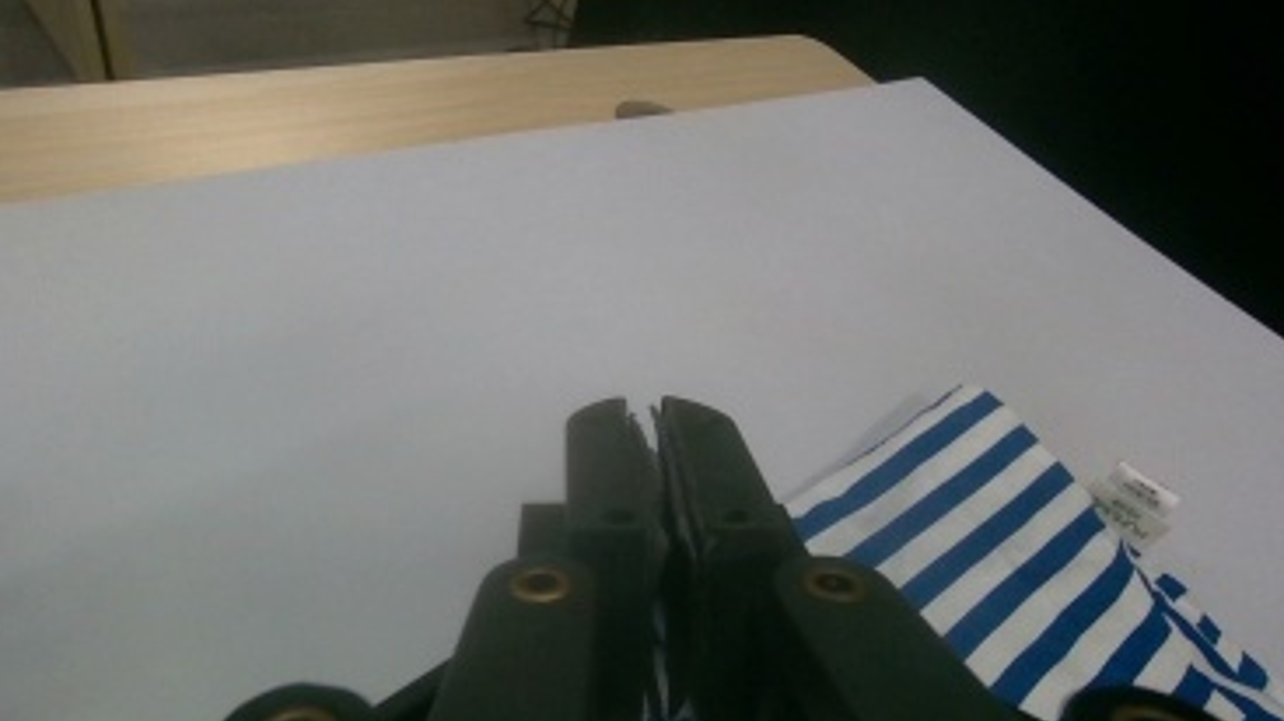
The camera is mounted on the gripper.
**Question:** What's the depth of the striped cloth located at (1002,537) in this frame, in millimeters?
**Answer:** 268 mm

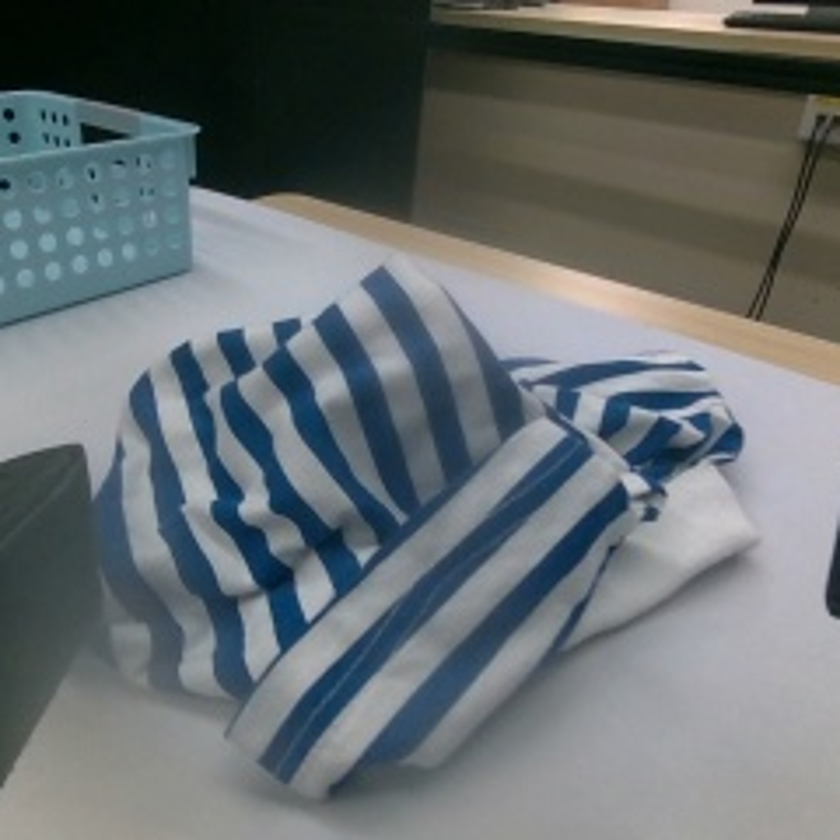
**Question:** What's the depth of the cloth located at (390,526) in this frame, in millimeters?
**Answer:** 209 mm

